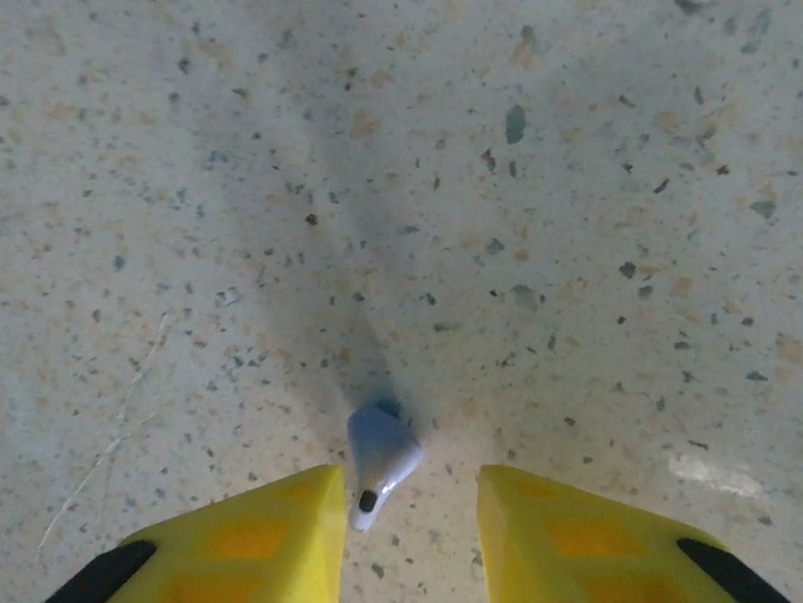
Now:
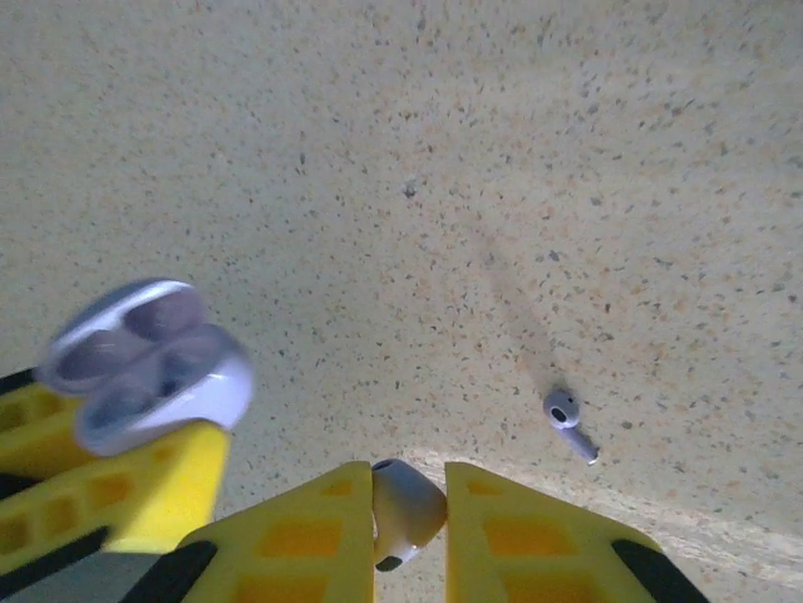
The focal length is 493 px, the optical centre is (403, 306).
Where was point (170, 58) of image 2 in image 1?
out of view
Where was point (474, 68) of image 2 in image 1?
out of view
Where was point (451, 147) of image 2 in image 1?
out of view
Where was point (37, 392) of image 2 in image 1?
out of view
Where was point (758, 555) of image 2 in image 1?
out of view
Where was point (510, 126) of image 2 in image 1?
out of view
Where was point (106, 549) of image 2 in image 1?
out of view
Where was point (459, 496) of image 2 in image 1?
on the gripper
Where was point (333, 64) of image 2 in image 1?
out of view
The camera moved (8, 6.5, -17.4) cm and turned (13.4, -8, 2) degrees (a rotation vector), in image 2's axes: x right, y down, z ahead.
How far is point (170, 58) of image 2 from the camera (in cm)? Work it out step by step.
Same point in image 1: out of view, so can't triangulate
Estimated depth ≈ 28.7 cm
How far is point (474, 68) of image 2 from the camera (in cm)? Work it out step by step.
Same point in image 1: out of view, so can't triangulate
Estimated depth ≈ 20.8 cm
